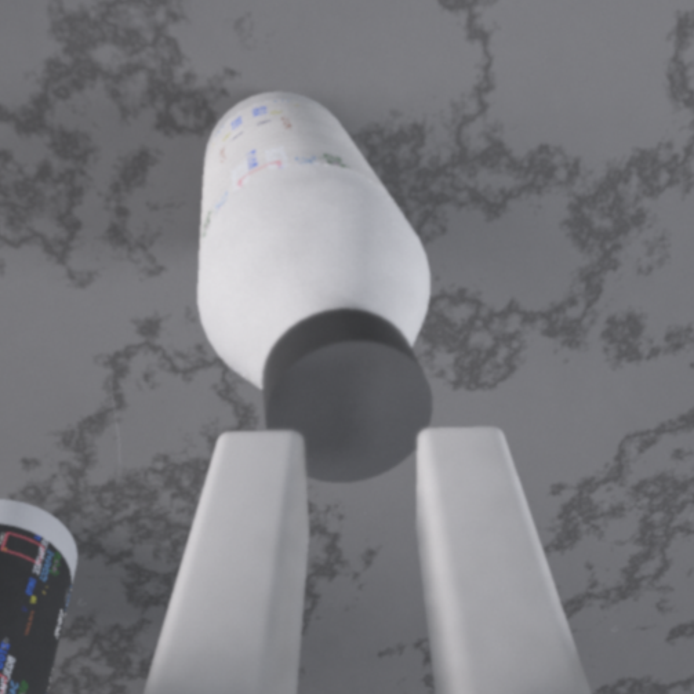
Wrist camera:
> Depth reading at the bottle at (313, 283)?
5.6 inches
> Determine whether pixel (358, 250) is located at a distance greater than 3 inches from the camera. True or false?
true
> Is pixel (651, 658) in excess of 8.3 inches from the lens? True or false?
true
> Length of the straight line joining pixel (358, 250) and the bottle at (313, 283)?
0.5 inches
> Judging by depth only, is pixel (360, 425) nearer to the viewer than pixel (691, 484)? True or false?
true
> Distance of pixel (520, 311) relative to pixel (651, 658)?
10.7 inches
> At what distance from the camera does pixel (520, 311) appear?
12.6 inches
> Please compute the straight-line distance between pixel (199, 349) and pixel (360, 425).
7.2 inches
